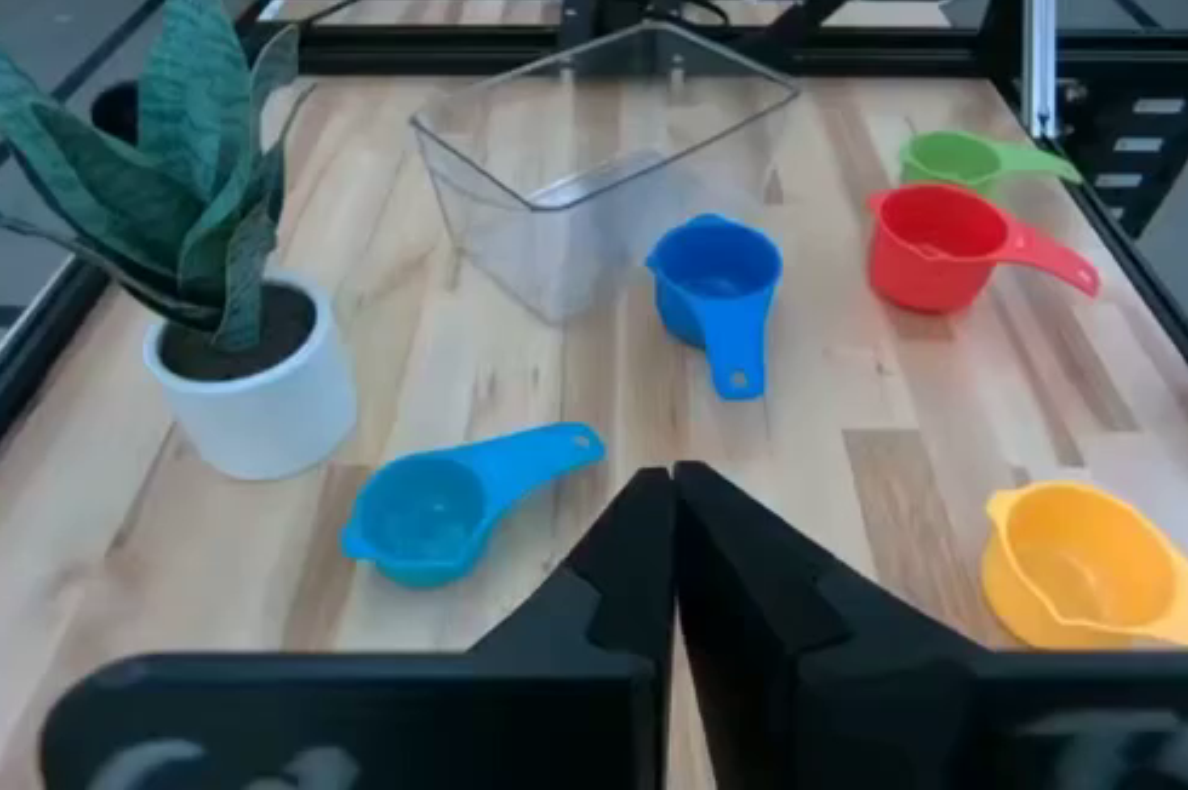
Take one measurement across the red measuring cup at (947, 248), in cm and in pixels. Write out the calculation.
Real size ≈ 12.3 cm
Opposite edges: (871, 248), (1067, 248)
Size in pixels = 1067 - 871 = 196 px
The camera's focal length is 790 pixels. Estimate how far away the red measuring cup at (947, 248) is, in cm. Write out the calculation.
Depth = focal length * real size / size in pixels = 790 * 12.3 / 196 = 49.6 cm
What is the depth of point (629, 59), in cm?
69.0
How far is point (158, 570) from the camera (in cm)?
39.5
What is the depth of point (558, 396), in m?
0.477
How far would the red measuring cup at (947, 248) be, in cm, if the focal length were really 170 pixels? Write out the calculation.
Depth = focal length * real size / size in pixels = 170 * 12.3 / 196 = 10.7 cm
